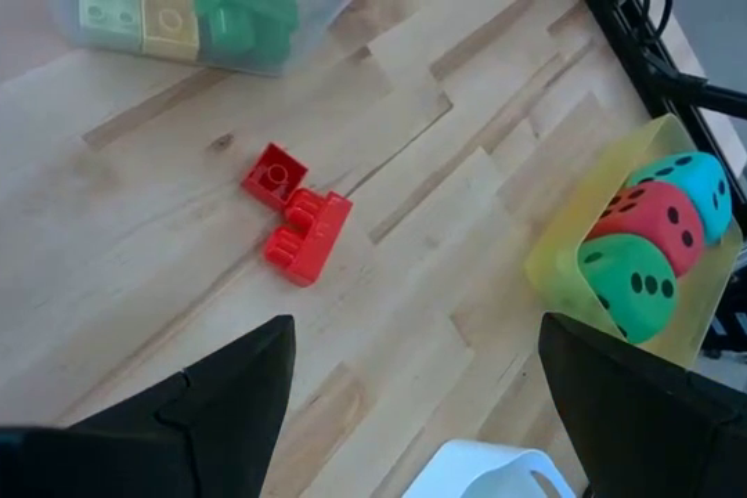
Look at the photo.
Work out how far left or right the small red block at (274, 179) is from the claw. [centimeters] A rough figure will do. 8 centimeters left.
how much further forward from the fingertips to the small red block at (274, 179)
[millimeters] 211 millimeters.
